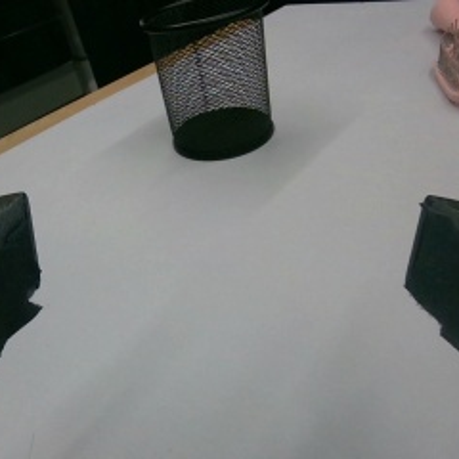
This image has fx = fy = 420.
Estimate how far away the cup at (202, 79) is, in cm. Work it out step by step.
True span ≈ 7.8 cm
Edge pixels: (159, 81), (266, 78)
Apparent span = √((266 − 159)² + (81 − 78)²) = 107 px
Depth = focal length × true span / apparent span = 420 × 7.8 / 107 = 30.6 cm
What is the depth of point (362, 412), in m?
0.150
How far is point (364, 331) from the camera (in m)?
0.177
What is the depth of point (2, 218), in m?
0.085
